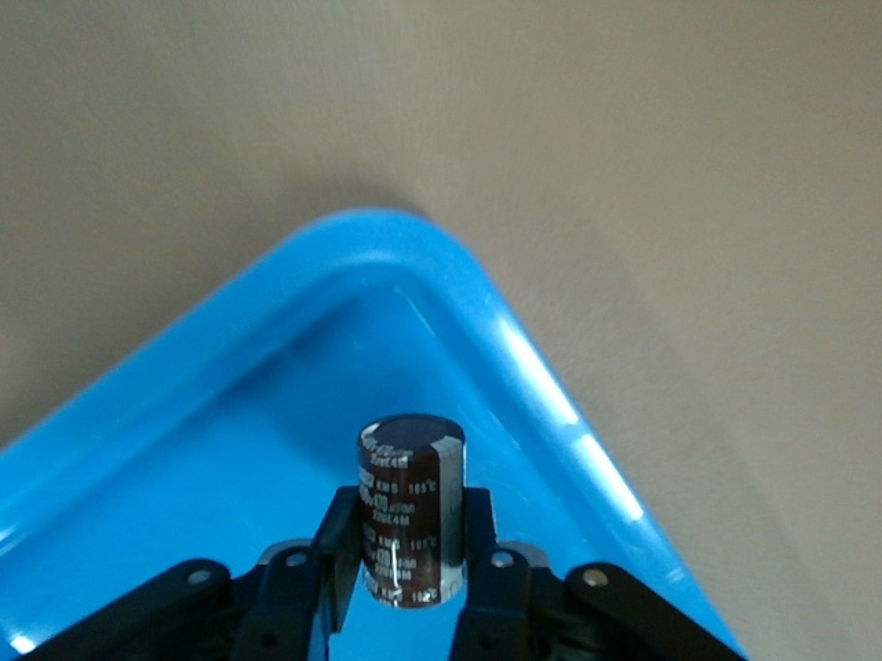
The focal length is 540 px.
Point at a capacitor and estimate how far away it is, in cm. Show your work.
Location: (411, 455)
Opposite edges: (411, 415), (411, 607)
Span in the image = 607 − 415 = 192 px
Real span ≈ 5.1 cm
Depth = focal length × real span / span in the image = 540 × 5.1 / 192 = 14.3 cm
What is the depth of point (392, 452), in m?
0.14
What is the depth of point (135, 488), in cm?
18.0
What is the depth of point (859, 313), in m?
0.20
